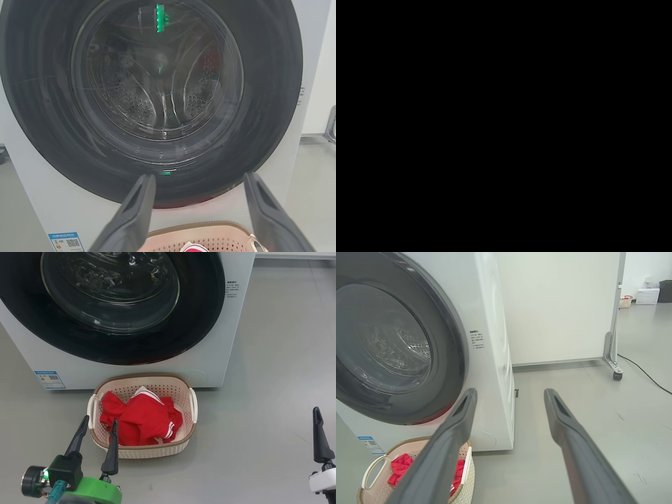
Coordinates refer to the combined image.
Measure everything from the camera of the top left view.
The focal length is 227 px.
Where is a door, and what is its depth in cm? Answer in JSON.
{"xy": [151, 84], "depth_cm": 42.8}
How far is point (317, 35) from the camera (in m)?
0.377
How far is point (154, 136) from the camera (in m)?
0.466
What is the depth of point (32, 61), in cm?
32.2
